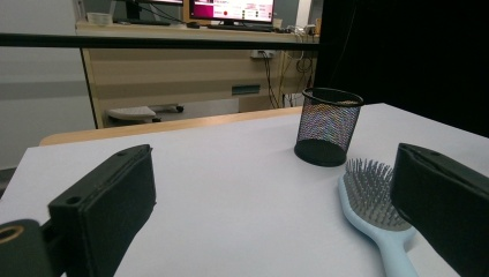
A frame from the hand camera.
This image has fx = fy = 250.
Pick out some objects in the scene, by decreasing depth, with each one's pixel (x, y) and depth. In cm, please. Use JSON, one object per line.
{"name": "white office chair", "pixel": [141, 113], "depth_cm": 187.0}
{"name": "white power strip", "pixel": [255, 53], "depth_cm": 158.5}
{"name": "wooden desk", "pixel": [115, 77], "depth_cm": 128.5}
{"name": "black mesh pen holder", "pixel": [329, 117], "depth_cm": 34.2}
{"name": "wooden desk", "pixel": [234, 196], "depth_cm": 28.9}
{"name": "light blue hairbrush", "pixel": [365, 188], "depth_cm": 27.4}

